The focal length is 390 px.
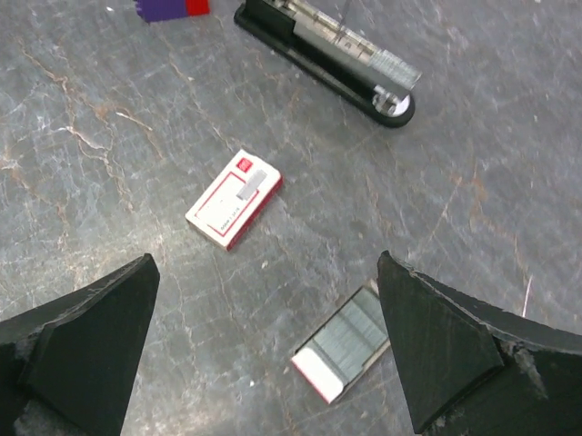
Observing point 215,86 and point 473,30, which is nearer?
point 215,86

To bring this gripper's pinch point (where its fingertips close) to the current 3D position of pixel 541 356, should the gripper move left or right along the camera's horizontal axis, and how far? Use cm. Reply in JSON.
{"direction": "right", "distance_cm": 4.9}

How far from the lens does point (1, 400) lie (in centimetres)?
6.1

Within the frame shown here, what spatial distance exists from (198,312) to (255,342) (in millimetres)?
45

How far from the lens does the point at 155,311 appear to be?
0.264 m

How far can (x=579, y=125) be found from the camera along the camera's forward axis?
34.4 centimetres

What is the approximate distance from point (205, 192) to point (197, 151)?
4.4cm

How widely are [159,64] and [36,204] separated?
15.0 cm

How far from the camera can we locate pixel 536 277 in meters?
0.298

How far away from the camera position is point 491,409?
0.248ft

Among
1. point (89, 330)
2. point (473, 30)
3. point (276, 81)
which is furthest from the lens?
point (473, 30)

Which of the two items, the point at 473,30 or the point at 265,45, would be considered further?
the point at 473,30

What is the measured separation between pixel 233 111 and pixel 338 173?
9.9 cm

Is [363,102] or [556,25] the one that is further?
[556,25]

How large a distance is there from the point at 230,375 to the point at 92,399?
175 millimetres

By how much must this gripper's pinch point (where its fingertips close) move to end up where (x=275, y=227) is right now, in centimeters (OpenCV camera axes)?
(-0.2, -1.0, 14.2)

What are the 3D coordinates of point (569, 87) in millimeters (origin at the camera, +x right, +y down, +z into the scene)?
(244, -114, 356)

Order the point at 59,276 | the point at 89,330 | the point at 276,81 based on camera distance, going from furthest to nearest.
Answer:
the point at 276,81 > the point at 59,276 > the point at 89,330

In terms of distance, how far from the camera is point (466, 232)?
0.304 meters

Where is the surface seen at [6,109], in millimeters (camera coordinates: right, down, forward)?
(-228, -87, 301)

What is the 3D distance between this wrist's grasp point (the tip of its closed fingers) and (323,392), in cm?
13.6

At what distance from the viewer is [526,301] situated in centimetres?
29.2

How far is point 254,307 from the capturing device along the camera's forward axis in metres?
0.272

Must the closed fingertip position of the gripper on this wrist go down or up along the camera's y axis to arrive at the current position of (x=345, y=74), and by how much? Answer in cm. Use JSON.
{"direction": "up", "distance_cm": 12.6}

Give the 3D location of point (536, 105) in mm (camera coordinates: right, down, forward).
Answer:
(209, -96, 346)

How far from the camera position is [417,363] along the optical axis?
11.2 centimetres

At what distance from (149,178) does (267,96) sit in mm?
117
